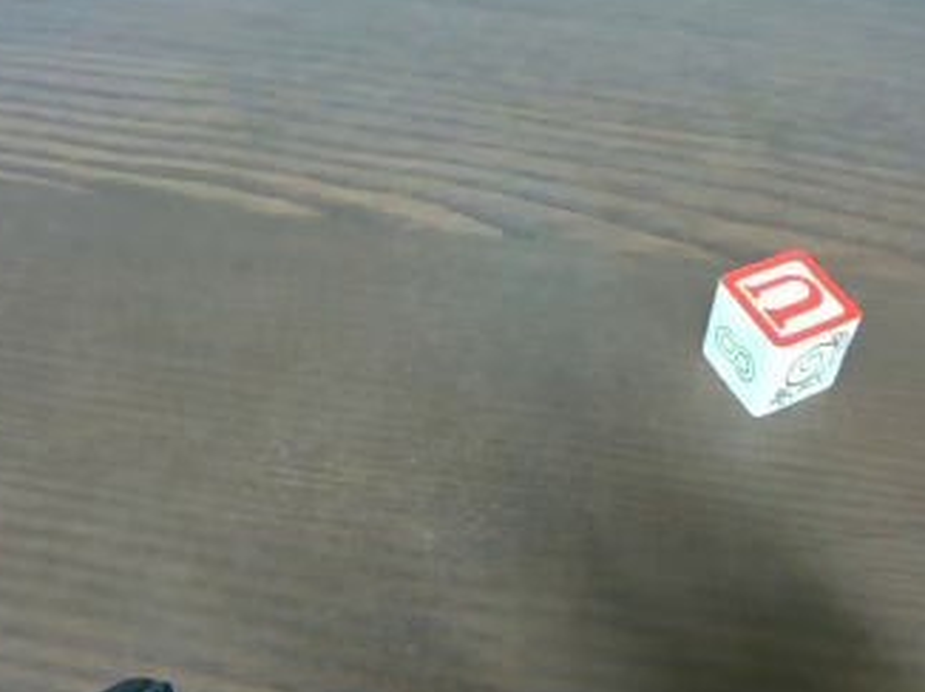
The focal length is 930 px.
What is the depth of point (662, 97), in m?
0.36
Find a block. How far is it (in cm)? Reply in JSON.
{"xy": [784, 319], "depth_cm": 25.1}
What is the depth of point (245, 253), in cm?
29.2
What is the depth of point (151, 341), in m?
0.27
